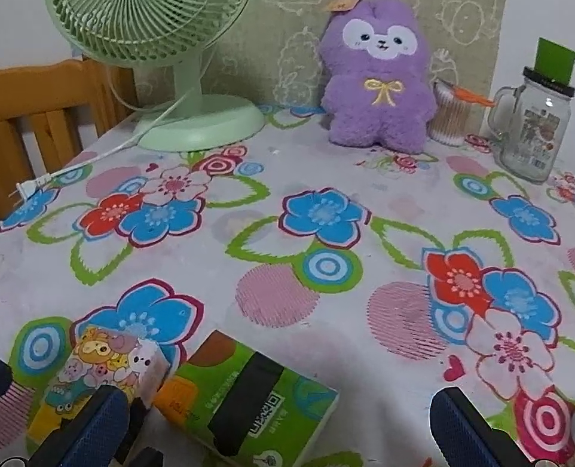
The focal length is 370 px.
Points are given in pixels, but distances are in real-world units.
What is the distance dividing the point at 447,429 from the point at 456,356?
122 mm

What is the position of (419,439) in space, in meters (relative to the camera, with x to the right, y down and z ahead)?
(0.070, 0.103, 0.159)

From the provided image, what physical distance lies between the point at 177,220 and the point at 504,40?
20.58 inches

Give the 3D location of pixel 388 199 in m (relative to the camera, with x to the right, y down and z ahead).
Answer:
(0.096, -0.034, 0.340)

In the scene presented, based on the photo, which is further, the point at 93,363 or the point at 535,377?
the point at 535,377

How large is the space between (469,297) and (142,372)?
0.220 meters

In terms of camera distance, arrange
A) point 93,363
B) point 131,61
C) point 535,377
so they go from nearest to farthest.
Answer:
1. point 93,363
2. point 535,377
3. point 131,61

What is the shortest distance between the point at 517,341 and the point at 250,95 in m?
0.501

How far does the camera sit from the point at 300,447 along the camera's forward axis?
13.6 cm

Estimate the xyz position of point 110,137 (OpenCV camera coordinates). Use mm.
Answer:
(-243, -141, 462)

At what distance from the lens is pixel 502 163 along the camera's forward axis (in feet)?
1.401

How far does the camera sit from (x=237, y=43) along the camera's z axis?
506 millimetres

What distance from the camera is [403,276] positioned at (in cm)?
25.6

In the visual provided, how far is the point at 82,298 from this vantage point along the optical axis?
23.0 centimetres

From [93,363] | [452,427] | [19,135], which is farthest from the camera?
[19,135]

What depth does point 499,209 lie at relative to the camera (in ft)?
1.124

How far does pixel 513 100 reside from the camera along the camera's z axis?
39.2 centimetres

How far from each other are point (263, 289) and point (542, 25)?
1.866 feet

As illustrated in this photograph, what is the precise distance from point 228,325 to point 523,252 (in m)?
0.265

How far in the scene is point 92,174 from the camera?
0.375 m

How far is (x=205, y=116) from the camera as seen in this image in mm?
445

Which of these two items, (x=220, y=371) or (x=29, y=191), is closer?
(x=220, y=371)

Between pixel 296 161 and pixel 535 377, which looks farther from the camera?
pixel 296 161
